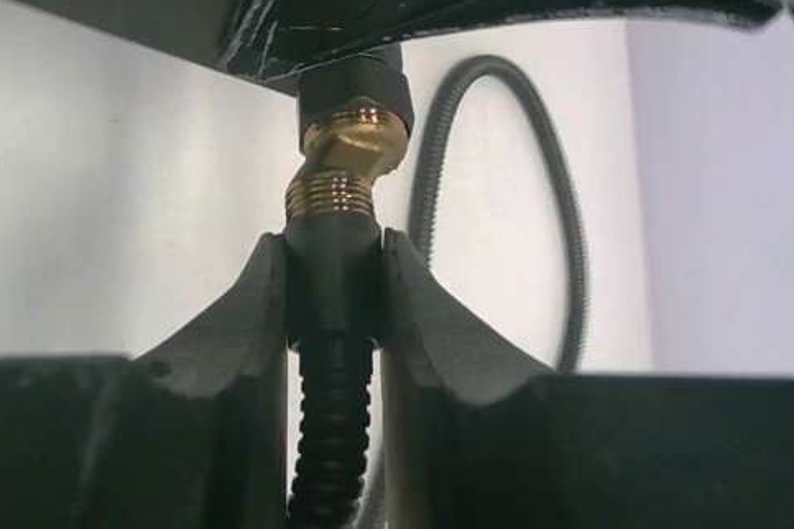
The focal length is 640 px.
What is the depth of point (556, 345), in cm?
46.8
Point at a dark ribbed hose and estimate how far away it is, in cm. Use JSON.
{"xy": [336, 362], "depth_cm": 12.6}
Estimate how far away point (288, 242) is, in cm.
13.9
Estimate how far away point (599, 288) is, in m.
0.526
